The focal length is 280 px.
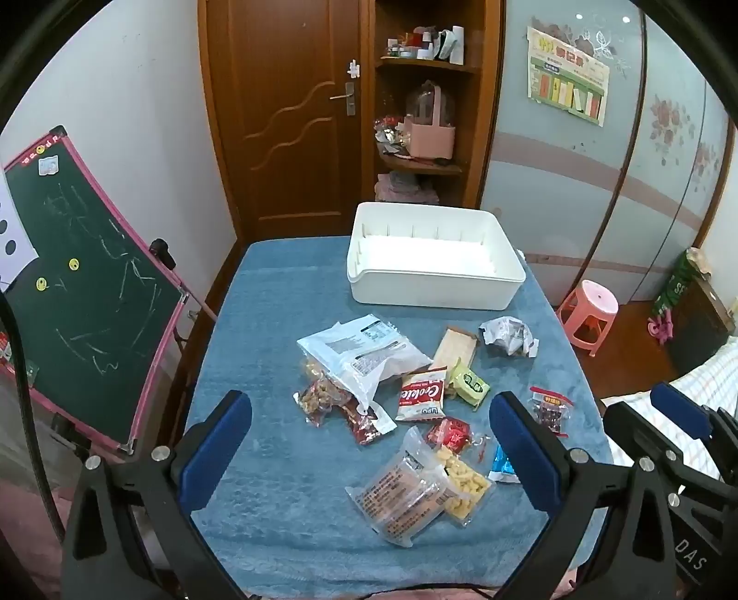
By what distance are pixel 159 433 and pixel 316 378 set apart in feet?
3.284

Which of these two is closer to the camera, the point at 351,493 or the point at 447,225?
the point at 351,493

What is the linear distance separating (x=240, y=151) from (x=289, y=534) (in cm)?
175.7

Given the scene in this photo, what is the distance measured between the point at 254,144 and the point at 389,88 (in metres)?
0.812

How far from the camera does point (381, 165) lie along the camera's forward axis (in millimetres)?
1457

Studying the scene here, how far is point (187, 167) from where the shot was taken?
103.8 centimetres

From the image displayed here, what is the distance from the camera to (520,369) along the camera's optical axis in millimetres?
421

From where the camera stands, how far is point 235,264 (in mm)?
1663

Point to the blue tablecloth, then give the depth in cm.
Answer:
(276, 323), 49.4 cm

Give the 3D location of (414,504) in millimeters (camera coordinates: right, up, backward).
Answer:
(52, -209, -256)

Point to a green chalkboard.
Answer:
[87,296]

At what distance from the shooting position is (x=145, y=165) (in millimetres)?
746

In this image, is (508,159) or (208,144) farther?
(208,144)

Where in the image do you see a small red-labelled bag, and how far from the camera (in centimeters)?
(549, 408), 36.3 centimeters

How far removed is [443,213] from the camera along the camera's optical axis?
625 mm

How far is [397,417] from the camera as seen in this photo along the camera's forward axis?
373 millimetres

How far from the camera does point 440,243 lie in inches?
25.88

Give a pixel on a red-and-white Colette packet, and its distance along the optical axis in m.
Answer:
(422, 399), 0.369 m

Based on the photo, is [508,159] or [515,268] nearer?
[515,268]

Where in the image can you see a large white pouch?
[360,351]

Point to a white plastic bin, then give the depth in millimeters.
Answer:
[432,296], 502 millimeters

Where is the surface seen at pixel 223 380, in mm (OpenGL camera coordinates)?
(-235, -109, -412)

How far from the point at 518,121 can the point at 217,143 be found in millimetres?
1516
